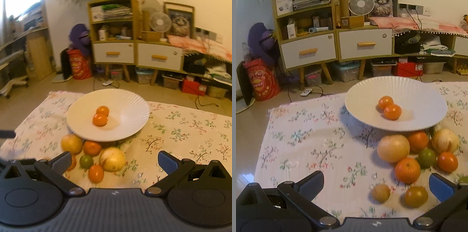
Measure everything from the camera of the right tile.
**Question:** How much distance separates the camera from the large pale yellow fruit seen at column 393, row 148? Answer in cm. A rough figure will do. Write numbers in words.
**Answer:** twenty-four centimetres

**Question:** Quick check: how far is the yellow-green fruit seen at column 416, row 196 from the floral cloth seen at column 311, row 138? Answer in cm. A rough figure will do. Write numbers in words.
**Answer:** twenty-one centimetres

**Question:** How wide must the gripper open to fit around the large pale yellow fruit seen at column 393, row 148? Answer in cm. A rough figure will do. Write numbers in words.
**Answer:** five centimetres

